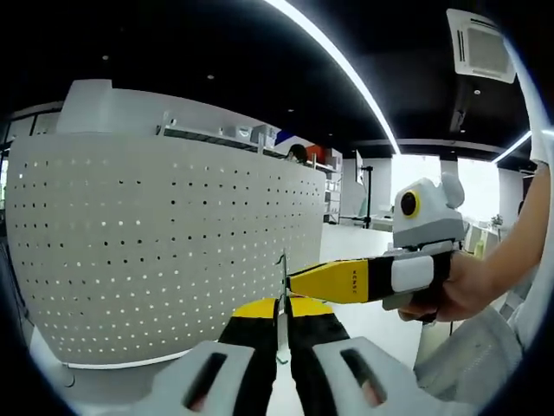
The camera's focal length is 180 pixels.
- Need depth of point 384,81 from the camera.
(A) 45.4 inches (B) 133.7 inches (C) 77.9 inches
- C
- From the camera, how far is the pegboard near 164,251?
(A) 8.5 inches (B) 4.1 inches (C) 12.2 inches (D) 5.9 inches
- A
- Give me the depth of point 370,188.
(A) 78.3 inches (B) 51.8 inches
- A
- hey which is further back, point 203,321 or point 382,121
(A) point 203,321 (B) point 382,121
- B
